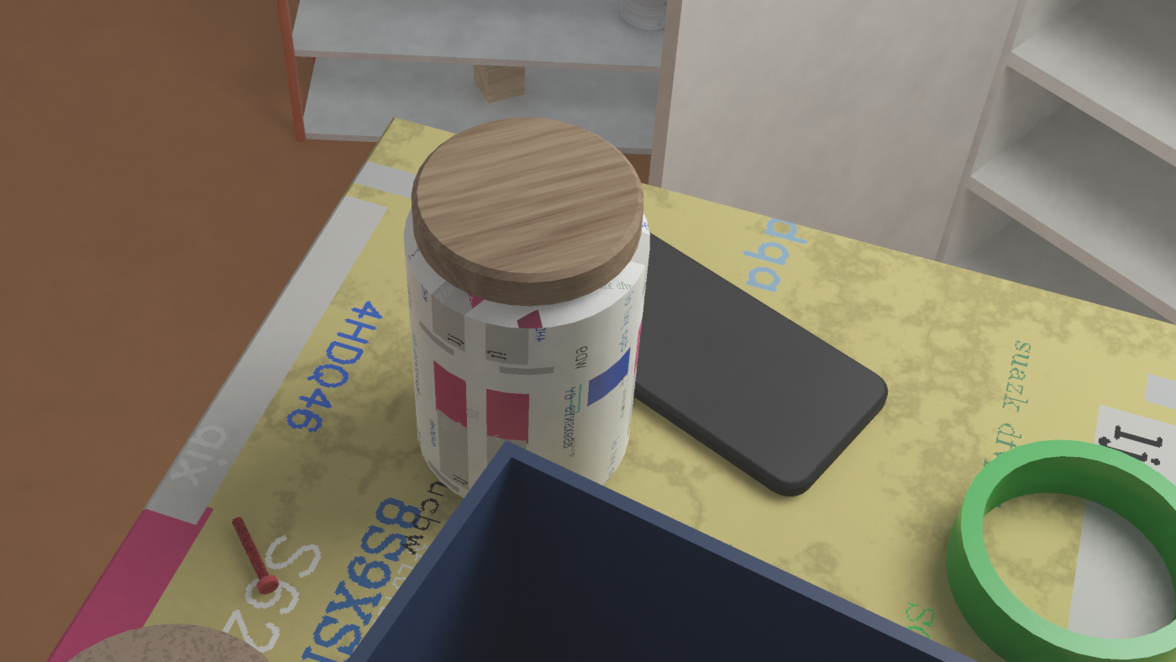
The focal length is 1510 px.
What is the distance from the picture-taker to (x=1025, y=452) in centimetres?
56.2

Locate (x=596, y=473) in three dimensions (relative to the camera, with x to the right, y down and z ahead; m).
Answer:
(0.003, 0.052, 0.555)

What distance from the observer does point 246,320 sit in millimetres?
1786

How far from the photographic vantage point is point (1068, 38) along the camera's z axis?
141.0 cm

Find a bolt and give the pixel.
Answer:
(255, 559)

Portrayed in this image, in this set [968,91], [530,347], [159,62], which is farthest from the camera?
[159,62]

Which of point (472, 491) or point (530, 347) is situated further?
point (530, 347)

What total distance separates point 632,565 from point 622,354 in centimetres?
9.4

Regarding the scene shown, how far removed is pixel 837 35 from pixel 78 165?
3.743 feet

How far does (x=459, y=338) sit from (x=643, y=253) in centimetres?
6.7

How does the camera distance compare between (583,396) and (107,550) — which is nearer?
(583,396)

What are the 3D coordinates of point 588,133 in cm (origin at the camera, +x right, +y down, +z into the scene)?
(0.0, -6.6, 50.6)

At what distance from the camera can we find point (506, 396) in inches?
19.80

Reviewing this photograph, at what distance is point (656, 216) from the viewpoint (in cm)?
66.7

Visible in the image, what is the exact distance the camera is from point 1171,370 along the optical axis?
2.041 feet

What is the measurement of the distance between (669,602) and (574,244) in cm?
11.4

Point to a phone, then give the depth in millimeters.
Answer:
[747,375], 600 millimeters

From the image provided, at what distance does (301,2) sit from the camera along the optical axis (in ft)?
6.358

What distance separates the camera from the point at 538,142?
1.648ft
